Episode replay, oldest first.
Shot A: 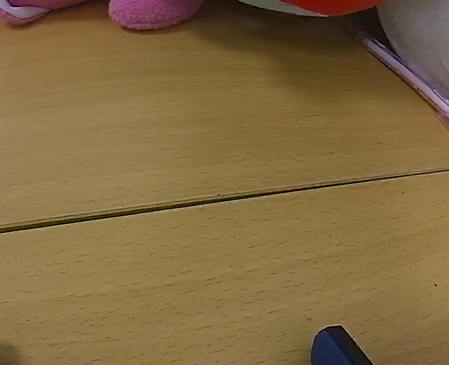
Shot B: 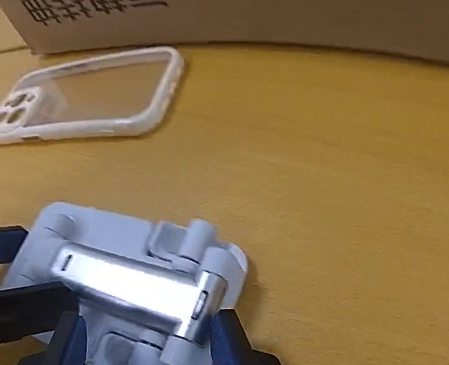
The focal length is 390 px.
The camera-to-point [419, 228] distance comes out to fourteen centimetres.
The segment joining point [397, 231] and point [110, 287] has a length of eleven centimetres.
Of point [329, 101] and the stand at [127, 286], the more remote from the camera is point [329, 101].
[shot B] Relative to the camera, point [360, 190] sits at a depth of sixteen centimetres.
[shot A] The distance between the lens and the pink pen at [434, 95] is twenty-two centimetres.
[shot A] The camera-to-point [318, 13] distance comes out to nineteen centimetres.
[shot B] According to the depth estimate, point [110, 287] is thirteen centimetres from the camera.
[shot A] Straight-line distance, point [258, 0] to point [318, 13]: three centimetres.
